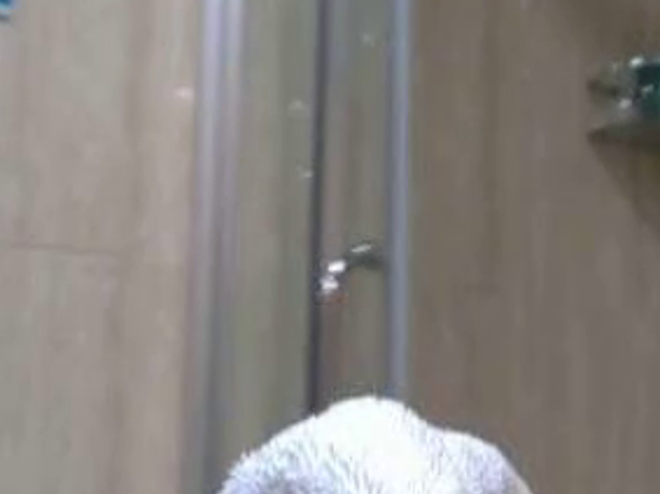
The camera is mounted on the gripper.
1. What margin of depth does point 537,26 have over point 103,266, in mm?
Depth difference is 278 millimetres.
2. What's the depth to point 183,29, in mm?
Approximately 1005 millimetres.
3. Find the depth of point 474,175. Use mm.
It's 1146 millimetres away.
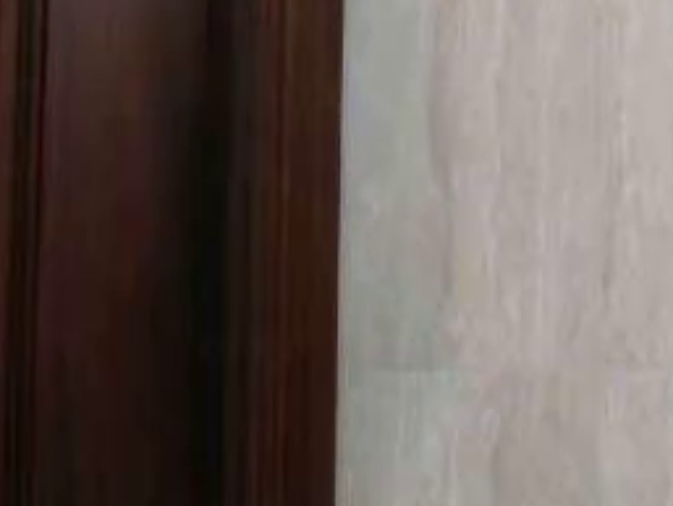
4. What's the depth to point 378,229, in mm?
Approximately 635 millimetres.
5. Find the depth of point 255,226. Use mm.
It's 606 millimetres away.
